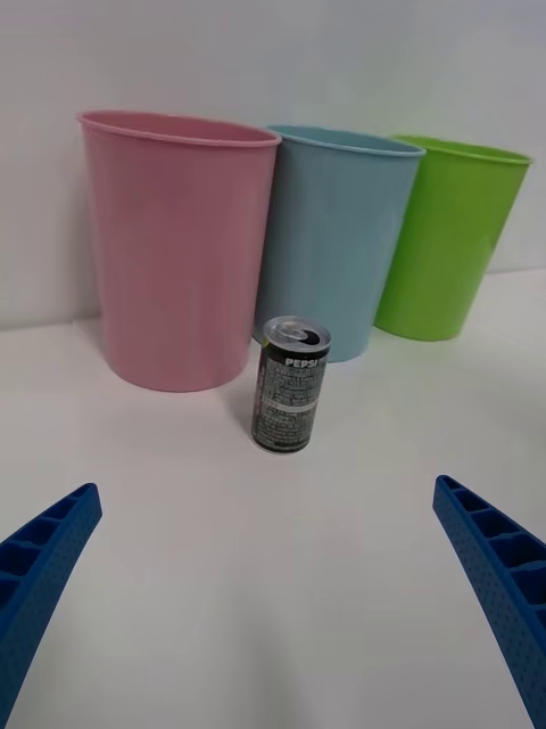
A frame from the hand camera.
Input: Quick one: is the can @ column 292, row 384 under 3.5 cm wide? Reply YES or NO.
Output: NO.
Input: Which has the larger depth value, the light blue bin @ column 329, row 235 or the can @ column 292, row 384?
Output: The light blue bin.
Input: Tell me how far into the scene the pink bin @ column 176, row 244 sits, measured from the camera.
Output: 35.2 cm.
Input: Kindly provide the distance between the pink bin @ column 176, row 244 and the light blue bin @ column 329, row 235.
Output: 15.1 cm.
